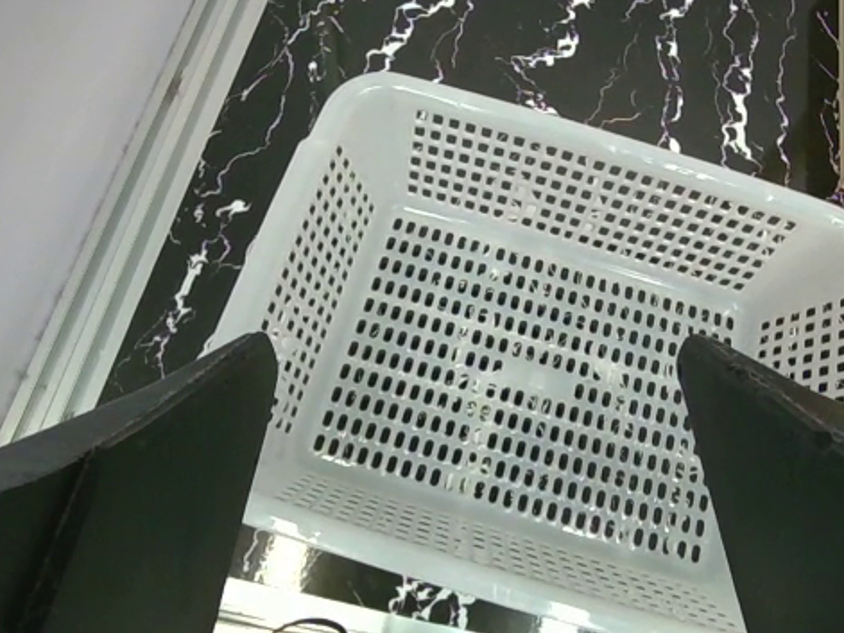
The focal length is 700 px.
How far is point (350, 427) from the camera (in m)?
0.44
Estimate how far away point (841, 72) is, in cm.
59.6
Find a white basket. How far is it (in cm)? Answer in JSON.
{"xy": [479, 275], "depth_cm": 49.8}
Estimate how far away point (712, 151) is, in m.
0.56
